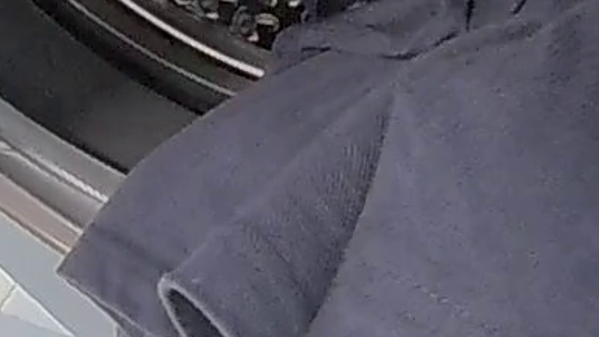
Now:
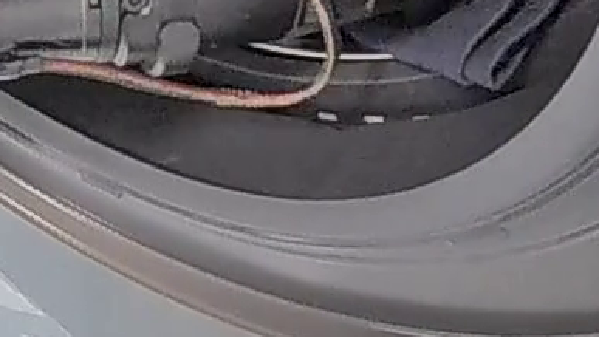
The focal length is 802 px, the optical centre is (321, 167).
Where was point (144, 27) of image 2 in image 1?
moved
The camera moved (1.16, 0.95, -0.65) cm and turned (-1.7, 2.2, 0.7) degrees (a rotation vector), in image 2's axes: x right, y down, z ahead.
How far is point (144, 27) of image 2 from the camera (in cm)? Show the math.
Match in image 1: it moved, so can't triangulate
Depth ≈ 20.8 cm
